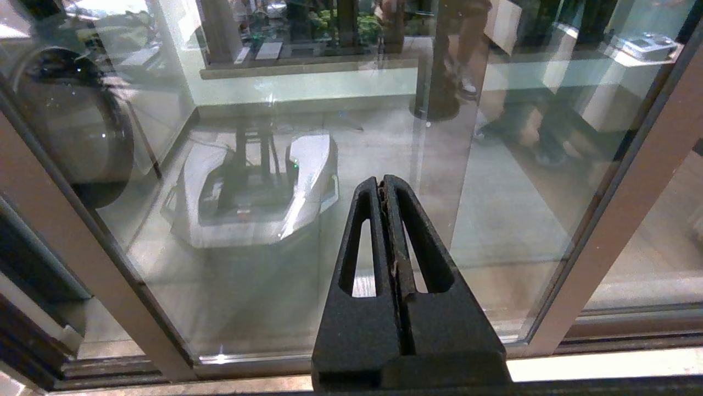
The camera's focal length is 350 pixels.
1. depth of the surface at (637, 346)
0.973 metres
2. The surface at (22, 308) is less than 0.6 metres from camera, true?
no
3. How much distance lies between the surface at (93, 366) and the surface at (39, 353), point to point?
0.132 metres
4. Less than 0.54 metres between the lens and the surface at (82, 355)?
no
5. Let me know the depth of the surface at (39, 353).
0.889 metres
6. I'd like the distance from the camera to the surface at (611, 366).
0.943 metres
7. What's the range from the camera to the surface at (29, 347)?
0.867 metres
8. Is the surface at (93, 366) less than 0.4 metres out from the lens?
no
